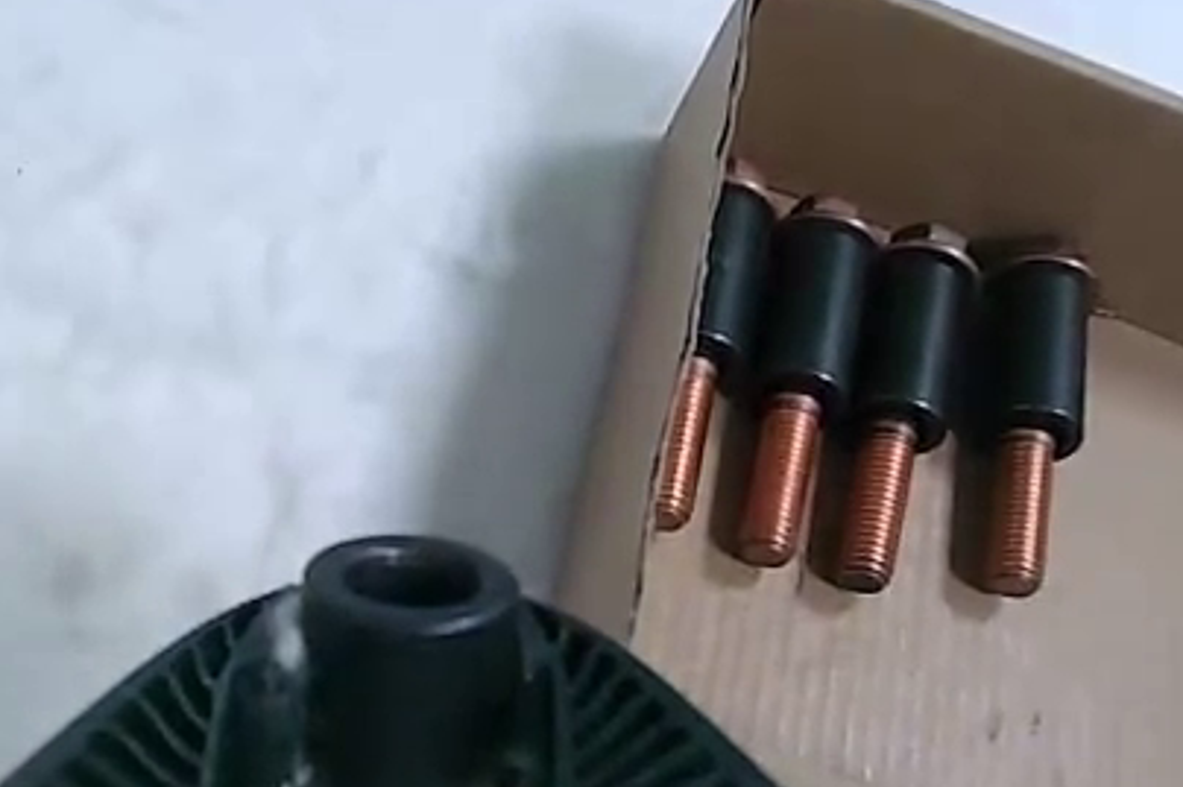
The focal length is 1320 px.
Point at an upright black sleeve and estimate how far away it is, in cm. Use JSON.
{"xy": [396, 765], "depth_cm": 12.2}
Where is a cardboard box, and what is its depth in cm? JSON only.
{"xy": [1055, 138], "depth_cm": 23.7}
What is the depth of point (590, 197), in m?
0.256
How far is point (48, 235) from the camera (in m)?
0.223
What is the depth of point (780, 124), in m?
0.250
